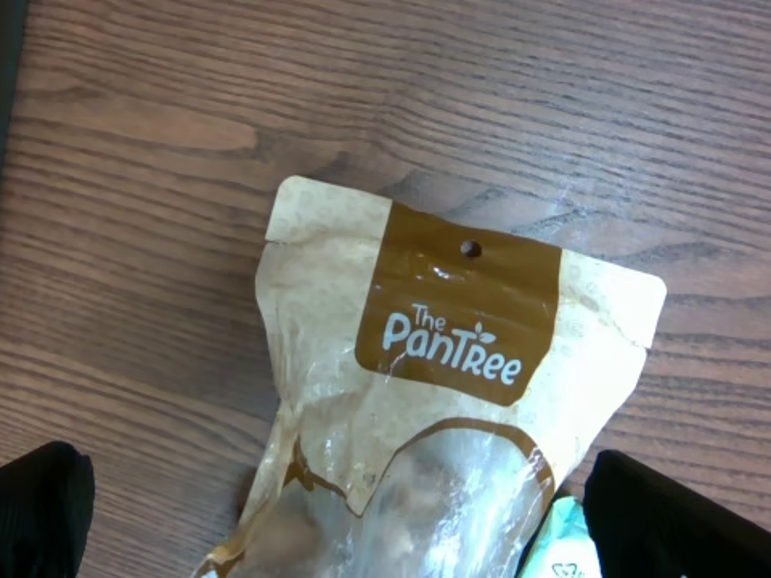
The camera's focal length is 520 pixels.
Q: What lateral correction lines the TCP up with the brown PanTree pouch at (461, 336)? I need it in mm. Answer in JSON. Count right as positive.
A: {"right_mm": 45}
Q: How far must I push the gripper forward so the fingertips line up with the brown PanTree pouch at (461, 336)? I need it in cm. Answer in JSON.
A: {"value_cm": 8.6}
